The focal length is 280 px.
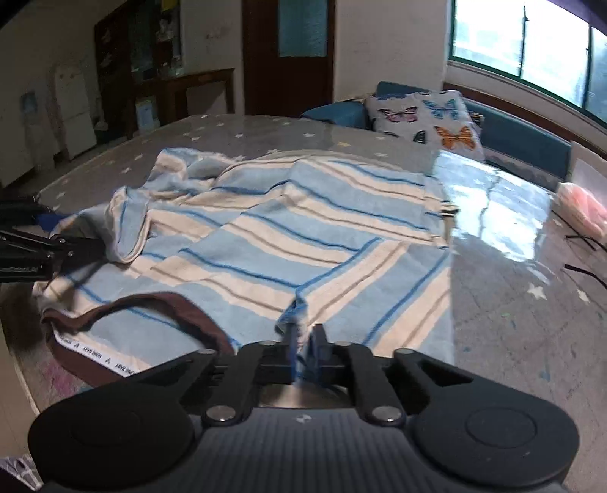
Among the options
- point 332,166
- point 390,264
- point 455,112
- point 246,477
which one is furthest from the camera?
point 455,112

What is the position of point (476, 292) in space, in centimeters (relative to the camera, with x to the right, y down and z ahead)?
(14.7, 2.5, 20.6)

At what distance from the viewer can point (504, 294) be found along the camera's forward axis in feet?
0.67

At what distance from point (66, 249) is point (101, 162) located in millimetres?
430

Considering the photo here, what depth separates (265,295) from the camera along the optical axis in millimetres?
201

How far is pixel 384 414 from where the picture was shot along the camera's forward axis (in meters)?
0.06

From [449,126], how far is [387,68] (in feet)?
2.38

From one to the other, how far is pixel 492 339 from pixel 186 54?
3.19 m

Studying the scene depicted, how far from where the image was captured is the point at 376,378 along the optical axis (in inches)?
2.83

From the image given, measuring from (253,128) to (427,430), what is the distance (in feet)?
2.06

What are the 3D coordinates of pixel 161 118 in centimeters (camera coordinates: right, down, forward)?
(-176.1, -179.3, 284.0)

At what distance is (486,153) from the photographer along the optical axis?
54.70 inches

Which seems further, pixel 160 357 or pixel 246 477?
pixel 160 357

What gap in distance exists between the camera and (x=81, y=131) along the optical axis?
280.9 cm

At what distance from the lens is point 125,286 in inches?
7.88

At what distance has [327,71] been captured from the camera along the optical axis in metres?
1.75

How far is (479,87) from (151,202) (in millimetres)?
2473

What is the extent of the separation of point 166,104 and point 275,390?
2.27 metres

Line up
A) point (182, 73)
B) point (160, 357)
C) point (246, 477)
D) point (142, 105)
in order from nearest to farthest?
point (246, 477) < point (160, 357) < point (182, 73) < point (142, 105)

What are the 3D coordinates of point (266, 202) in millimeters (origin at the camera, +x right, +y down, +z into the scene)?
(-38, -62, 284)

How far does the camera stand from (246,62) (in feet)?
6.44

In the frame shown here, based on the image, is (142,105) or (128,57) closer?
(128,57)

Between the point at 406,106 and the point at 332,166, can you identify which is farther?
the point at 406,106
